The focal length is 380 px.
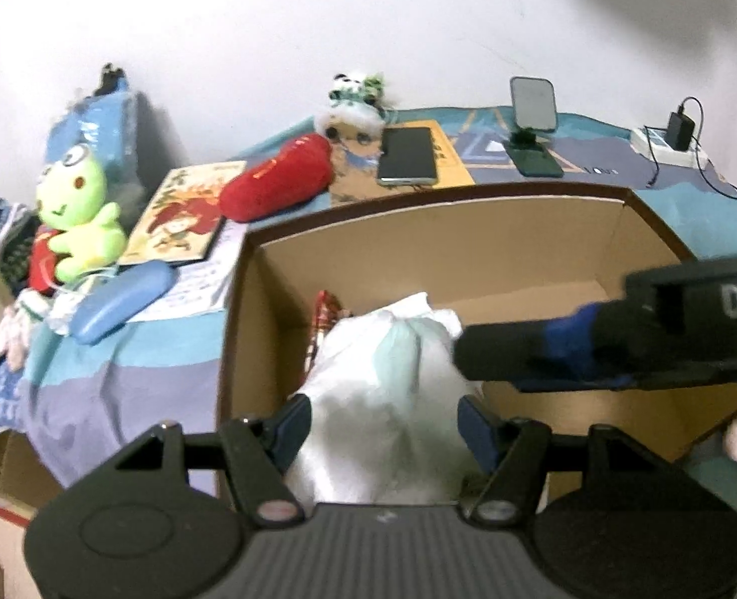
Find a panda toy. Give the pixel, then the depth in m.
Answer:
(353, 103), 0.490 m

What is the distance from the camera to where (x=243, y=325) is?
214mm

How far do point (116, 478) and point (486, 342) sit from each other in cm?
10.6

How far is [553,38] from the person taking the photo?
437 mm

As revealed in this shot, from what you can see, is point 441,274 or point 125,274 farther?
point 125,274

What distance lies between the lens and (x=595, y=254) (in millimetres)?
303

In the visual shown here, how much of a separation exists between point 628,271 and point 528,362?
270 mm

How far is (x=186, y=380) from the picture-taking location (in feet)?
1.04

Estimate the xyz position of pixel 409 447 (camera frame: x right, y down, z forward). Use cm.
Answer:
(2.1, 7.6, 18.1)

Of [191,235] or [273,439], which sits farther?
[191,235]

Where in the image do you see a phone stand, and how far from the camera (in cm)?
(531, 113), 44.5 cm

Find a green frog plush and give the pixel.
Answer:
(77,198)

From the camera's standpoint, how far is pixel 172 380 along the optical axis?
0.32 metres

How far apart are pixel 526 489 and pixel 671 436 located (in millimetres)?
262

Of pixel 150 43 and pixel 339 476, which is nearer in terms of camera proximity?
pixel 339 476

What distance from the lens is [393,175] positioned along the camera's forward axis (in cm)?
44.3

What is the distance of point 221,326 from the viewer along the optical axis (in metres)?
0.35

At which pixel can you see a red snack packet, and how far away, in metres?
[323, 314], 0.279 metres

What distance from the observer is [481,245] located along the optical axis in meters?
0.29

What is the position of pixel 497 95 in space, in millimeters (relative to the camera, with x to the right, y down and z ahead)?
(209, -343, 530)

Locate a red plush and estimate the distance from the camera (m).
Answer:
(278, 178), 0.428 m

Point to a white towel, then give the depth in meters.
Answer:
(378, 439), 0.180 meters

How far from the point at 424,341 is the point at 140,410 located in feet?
0.90
